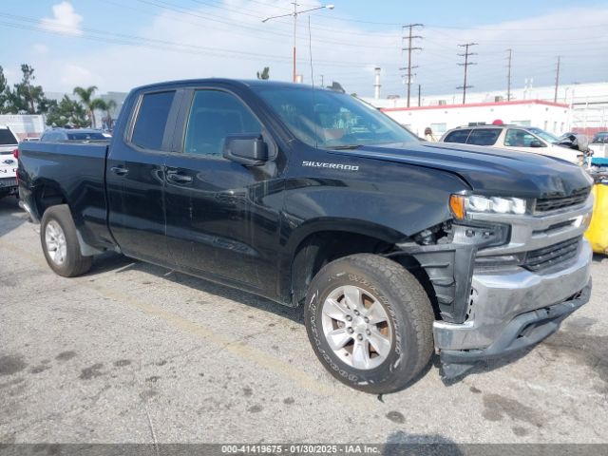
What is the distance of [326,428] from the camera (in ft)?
8.97

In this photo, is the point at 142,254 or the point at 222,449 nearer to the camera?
the point at 222,449

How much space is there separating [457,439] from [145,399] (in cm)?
180

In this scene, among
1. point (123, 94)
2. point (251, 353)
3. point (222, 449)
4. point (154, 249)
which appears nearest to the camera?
point (222, 449)

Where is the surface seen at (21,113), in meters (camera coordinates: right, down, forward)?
(-25.86, -10.47, 46.03)

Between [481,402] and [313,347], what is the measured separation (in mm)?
1063

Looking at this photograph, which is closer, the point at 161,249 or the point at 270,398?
the point at 270,398

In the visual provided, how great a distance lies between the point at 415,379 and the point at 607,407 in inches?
42.9

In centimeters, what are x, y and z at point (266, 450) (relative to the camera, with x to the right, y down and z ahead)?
(-19, 113, 256)

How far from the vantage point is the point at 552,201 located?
2.81m

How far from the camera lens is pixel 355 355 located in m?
3.06

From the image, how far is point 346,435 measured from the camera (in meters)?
2.67

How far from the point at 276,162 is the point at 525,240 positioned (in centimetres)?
159

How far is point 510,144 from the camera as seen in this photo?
13.0 m

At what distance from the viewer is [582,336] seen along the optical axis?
3.88 meters

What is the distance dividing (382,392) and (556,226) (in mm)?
1399

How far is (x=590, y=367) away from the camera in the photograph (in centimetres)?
340

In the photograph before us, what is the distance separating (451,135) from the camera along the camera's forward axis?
1270cm

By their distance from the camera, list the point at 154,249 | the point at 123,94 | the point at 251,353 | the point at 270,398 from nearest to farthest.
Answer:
the point at 270,398
the point at 251,353
the point at 154,249
the point at 123,94

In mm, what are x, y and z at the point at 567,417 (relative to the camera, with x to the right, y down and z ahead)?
(1477, 1062, 2818)

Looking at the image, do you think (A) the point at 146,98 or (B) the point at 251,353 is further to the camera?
(A) the point at 146,98

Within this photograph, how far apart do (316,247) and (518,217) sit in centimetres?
126

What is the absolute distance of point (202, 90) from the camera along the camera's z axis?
3.94 meters
